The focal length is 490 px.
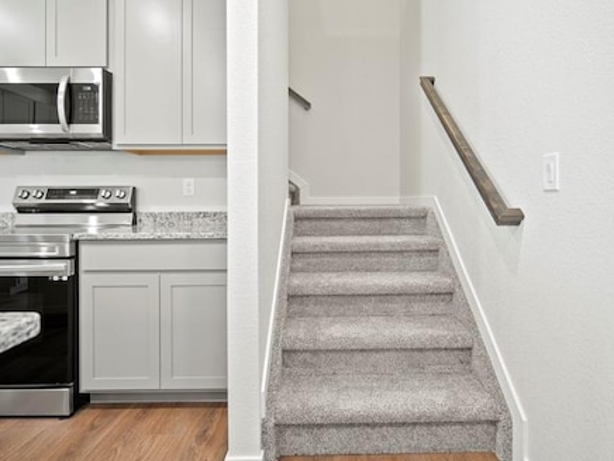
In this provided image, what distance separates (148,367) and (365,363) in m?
1.13

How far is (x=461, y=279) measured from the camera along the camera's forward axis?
2.41 meters

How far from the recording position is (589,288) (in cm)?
136

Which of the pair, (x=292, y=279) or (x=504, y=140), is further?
(x=292, y=279)

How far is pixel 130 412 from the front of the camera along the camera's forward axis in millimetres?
2559

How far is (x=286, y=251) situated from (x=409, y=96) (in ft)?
5.87

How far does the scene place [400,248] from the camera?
2.74m

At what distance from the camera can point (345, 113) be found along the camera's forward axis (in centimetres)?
429

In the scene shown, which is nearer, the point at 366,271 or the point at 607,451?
the point at 607,451

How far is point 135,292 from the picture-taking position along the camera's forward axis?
2.58 metres

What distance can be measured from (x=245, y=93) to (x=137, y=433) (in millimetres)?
1595

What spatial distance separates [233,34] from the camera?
1.78 m

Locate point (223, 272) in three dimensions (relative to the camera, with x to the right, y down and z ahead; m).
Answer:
(-0.43, 0.22, 2.58)

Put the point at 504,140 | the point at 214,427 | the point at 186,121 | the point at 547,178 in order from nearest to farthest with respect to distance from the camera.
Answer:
the point at 547,178
the point at 504,140
the point at 214,427
the point at 186,121

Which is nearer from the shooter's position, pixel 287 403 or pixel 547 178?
pixel 547 178

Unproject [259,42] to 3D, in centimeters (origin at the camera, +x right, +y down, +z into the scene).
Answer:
(-18, -72, 185)

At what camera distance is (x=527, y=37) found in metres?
1.69

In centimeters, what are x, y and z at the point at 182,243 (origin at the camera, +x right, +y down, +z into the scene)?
(-64, 6, 256)

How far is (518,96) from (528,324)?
832 millimetres

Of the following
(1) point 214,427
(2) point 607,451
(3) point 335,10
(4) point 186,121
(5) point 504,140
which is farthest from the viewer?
(3) point 335,10

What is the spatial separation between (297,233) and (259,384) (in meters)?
1.33

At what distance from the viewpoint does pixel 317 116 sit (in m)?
4.31

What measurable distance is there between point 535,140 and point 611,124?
0.42m
